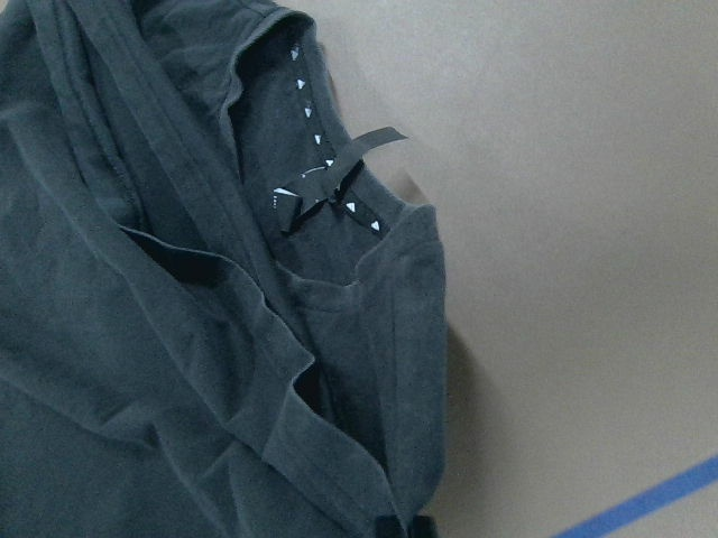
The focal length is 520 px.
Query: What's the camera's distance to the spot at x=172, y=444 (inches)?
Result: Roughly 9.3in.
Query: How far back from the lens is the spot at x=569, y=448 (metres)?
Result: 0.250m or so.
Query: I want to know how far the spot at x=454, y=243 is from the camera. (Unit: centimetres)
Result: 27.9cm or so.
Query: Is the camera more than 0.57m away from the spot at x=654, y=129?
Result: no
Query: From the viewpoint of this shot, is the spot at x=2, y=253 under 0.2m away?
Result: no
